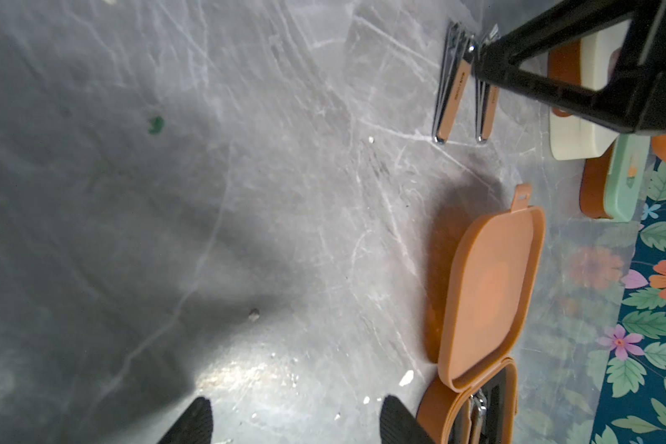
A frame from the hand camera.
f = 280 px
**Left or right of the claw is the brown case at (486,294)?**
right

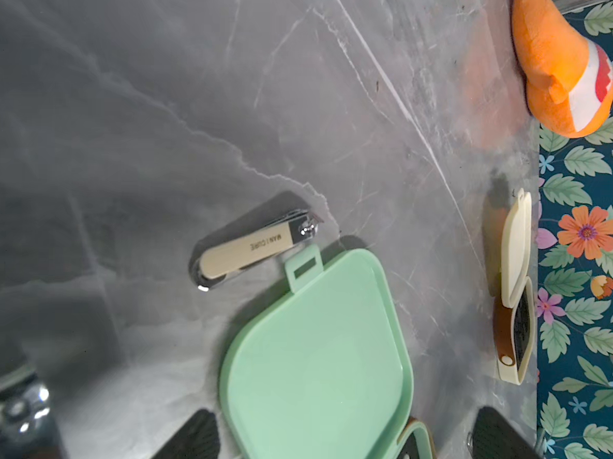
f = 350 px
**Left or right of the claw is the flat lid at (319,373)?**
left

